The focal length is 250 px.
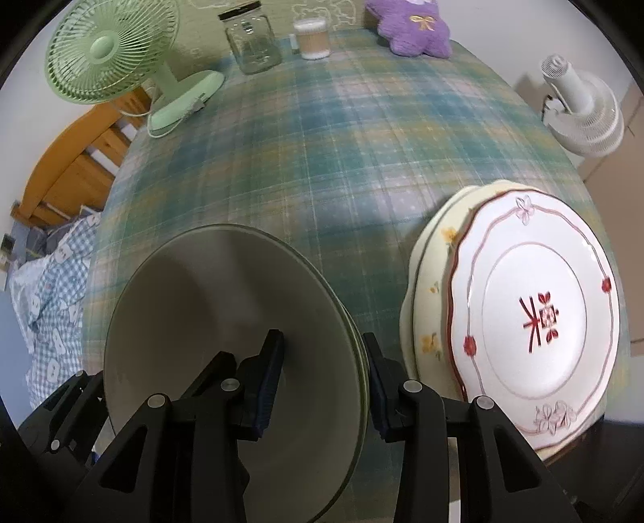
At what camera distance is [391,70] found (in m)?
0.26

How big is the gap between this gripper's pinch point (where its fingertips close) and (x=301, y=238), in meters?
0.10

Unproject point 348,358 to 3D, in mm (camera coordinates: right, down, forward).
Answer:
(8, 24, 69)

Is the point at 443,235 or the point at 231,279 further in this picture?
the point at 443,235

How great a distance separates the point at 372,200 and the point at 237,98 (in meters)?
0.28

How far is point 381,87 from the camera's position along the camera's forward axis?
0.816ft

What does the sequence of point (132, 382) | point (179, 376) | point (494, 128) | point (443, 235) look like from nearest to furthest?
point (132, 382) → point (179, 376) → point (443, 235) → point (494, 128)

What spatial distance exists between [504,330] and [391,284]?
0.295 feet

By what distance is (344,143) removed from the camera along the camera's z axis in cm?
22.3

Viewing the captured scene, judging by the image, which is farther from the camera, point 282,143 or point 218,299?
point 282,143

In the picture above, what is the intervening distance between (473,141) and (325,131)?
0.17 meters

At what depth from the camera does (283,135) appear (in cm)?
24.1

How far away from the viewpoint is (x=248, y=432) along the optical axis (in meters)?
0.06

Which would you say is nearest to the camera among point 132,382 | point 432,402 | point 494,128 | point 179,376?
point 432,402

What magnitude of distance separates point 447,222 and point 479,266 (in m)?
0.03

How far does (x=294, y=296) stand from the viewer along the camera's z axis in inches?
3.77

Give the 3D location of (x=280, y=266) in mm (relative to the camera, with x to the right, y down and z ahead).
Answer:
(-14, -3, 89)

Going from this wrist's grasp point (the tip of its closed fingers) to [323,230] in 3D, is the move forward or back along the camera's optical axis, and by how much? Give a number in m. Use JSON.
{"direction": "forward", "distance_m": 0.068}

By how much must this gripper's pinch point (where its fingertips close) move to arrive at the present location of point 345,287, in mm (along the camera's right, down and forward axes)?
(18, -28, 52)

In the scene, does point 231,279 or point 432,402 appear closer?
point 432,402

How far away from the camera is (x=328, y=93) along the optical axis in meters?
0.26

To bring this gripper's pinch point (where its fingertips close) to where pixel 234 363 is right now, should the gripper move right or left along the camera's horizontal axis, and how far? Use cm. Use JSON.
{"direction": "left", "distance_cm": 4.8}

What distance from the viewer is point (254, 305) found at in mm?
117

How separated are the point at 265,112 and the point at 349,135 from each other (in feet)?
0.41

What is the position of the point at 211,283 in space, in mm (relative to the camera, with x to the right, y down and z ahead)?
(-52, 3, 112)

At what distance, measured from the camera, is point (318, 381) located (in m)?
0.10

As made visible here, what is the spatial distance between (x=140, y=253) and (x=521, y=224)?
1.176 ft
